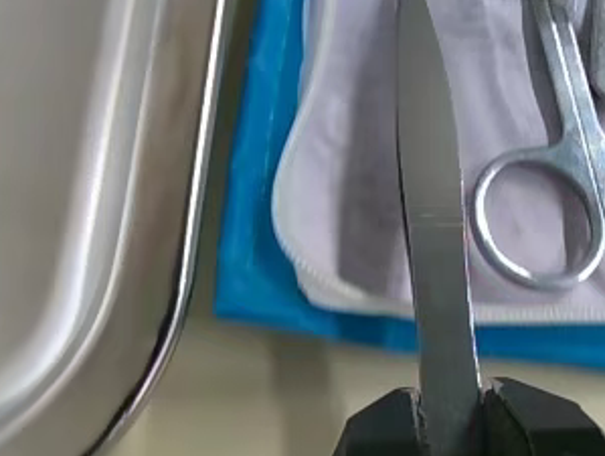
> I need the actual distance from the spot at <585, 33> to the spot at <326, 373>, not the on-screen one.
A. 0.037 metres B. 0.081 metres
B. 0.081 metres
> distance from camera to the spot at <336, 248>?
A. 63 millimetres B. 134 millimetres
B. 134 millimetres
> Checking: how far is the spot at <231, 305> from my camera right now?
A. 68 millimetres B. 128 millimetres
B. 128 millimetres
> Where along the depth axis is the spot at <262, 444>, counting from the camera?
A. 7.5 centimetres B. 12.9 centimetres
B. 12.9 centimetres
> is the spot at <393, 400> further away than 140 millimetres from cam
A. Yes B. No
B. No
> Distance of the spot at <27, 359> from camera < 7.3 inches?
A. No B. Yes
B. Yes
